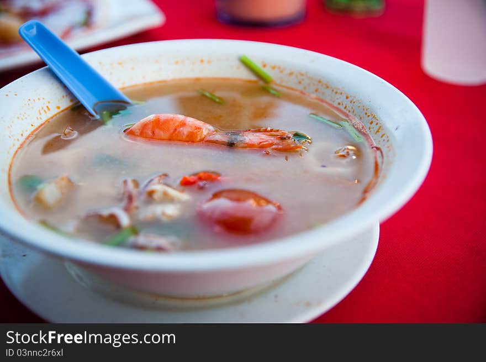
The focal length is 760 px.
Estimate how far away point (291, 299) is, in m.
0.295
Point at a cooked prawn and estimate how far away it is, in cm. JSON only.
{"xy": [211, 133], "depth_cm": 35.6}
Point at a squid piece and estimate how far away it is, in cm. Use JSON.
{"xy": [54, 192], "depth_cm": 31.5}
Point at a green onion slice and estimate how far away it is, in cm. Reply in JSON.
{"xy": [326, 120], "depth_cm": 36.8}
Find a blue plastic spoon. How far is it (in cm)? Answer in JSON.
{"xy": [72, 68], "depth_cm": 37.2}
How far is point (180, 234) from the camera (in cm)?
29.8
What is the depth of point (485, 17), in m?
0.455
